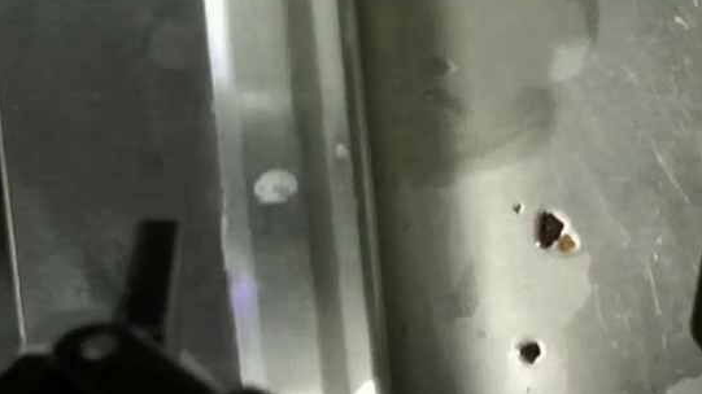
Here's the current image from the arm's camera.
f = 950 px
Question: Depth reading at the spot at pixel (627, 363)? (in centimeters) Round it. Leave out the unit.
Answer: 38

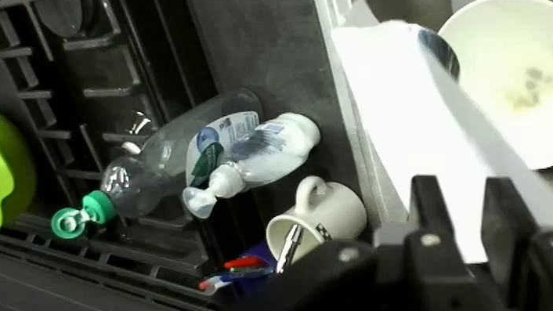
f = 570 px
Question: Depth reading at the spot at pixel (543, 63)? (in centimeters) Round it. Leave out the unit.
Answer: 54

